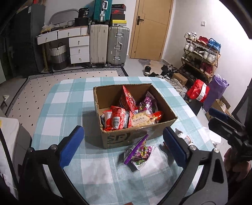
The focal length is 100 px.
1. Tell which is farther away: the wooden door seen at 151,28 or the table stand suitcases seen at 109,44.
the wooden door
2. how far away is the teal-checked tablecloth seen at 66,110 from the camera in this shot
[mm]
370 millimetres
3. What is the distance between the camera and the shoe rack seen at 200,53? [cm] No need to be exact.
119 centimetres
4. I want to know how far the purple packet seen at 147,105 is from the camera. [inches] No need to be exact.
14 inches
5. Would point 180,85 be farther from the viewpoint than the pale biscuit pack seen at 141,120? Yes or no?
yes
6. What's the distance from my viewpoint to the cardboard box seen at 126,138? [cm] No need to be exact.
24 centimetres
